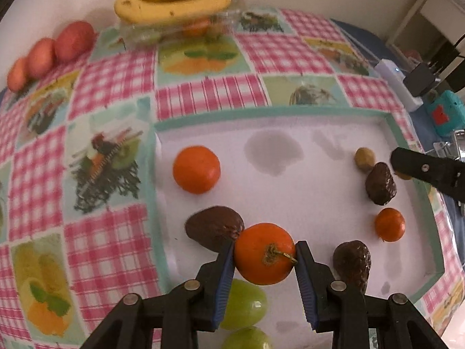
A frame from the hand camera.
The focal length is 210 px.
To grasp the small orange at x=197, y=168, the gripper must open about 0.037 m.
Along the camera's viewing axis, the dark wrinkled fruit at x=210, y=226 is 0.143 m out.
Ranking the small orange at x=197, y=168 and the wrinkled dark avocado at x=380, y=186 by depth, the farther comes out as the wrinkled dark avocado.
